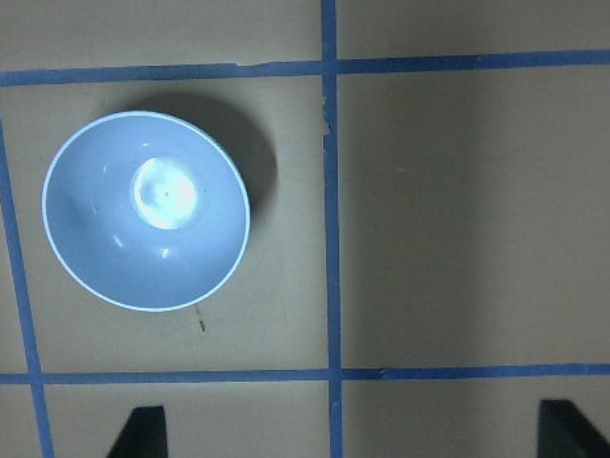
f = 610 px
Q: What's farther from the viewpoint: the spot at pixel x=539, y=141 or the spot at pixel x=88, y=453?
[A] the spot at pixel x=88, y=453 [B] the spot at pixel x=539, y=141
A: [A] the spot at pixel x=88, y=453
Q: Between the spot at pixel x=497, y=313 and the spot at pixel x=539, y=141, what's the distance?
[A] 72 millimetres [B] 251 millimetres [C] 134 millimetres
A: [C] 134 millimetres
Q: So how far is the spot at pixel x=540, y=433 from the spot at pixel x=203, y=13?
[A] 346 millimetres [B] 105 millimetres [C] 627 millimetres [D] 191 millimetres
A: [A] 346 millimetres
